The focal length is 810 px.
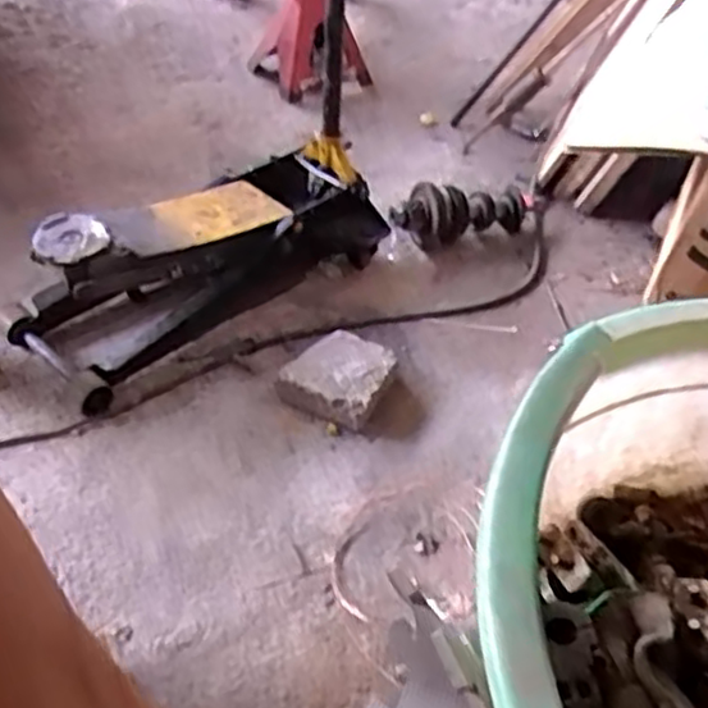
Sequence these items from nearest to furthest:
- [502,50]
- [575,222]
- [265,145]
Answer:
[575,222], [265,145], [502,50]

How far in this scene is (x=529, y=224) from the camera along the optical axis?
67.78 inches

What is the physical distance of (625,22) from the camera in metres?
1.811

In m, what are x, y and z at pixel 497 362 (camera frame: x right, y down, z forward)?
(0.254, 0.016, 1.447)

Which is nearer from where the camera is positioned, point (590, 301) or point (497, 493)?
point (497, 493)

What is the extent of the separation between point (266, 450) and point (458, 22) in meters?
1.933

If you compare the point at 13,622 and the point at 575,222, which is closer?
the point at 13,622

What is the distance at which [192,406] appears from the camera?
129.6 cm

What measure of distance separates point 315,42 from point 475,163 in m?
0.519

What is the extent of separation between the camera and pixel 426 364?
56.41 inches

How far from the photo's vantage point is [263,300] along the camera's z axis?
4.877 ft

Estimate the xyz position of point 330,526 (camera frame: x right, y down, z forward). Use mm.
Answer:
(-33, 244, 1143)

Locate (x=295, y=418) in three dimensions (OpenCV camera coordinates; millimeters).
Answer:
(-94, 102, 1294)

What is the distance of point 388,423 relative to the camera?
1310mm

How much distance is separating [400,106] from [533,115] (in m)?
0.346

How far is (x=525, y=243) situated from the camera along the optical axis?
1.699 meters

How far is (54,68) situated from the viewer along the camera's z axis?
2060 mm

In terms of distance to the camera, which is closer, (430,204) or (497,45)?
(430,204)

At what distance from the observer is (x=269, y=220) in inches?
56.23

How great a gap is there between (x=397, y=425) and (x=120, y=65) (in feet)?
4.435

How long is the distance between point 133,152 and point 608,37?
1.107 meters

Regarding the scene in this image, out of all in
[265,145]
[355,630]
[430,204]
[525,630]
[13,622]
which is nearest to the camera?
[13,622]

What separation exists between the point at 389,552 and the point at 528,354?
511 mm
